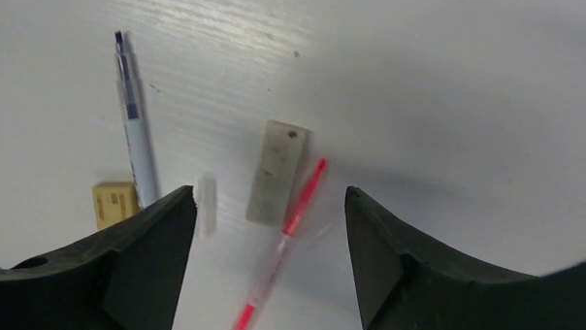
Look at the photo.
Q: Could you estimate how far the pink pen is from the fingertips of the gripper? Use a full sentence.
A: The distance from the fingertips to the pink pen is 9.3 centimeters.
